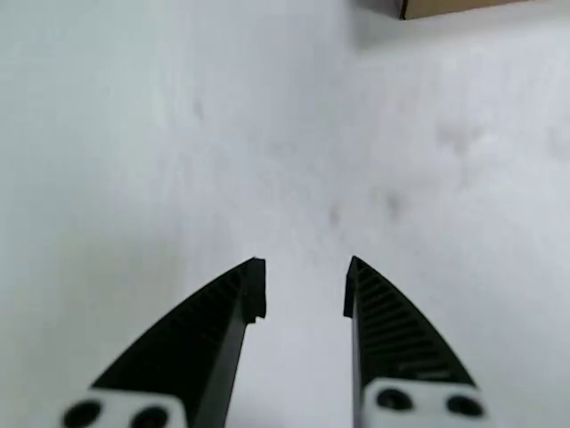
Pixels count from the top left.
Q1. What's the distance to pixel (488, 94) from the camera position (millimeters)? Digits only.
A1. 242

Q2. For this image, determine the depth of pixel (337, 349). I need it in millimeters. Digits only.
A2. 219

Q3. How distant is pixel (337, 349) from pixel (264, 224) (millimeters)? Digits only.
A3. 82

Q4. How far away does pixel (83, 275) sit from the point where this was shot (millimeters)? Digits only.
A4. 248

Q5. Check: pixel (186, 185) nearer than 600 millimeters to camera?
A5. yes

